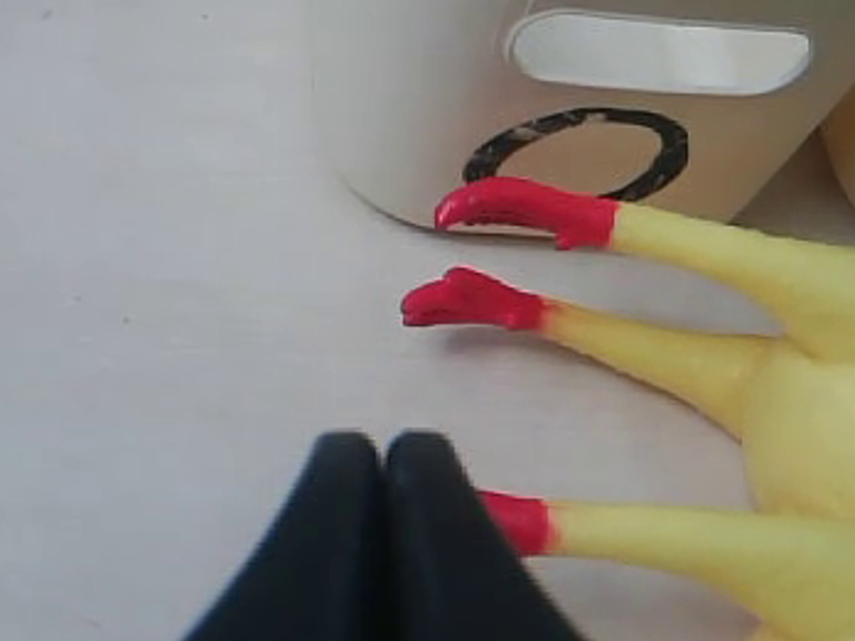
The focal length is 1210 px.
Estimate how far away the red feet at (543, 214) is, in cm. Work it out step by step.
Actual size ≈ 4.4 cm
Opposite edges: (448, 199), (613, 225)
Apparent size = √((613 − 448)² + (225 − 199)²) = 167 px
Depth = focal length × actual size / apparent size = 1210 × 4.4 / 167 = 31.9 cm
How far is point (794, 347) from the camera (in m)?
0.321
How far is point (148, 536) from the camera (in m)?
0.328
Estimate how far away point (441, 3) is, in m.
0.304
